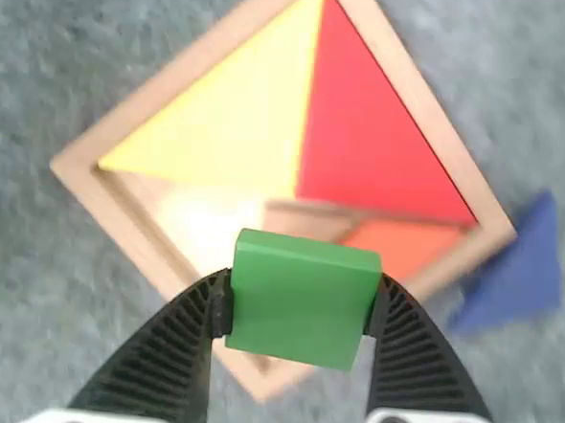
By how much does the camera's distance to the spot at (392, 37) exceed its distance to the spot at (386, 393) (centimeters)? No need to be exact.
6 centimeters
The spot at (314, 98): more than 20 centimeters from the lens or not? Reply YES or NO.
NO
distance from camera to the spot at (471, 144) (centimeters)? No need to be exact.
17 centimeters
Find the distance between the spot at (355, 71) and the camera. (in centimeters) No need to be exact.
15 centimeters
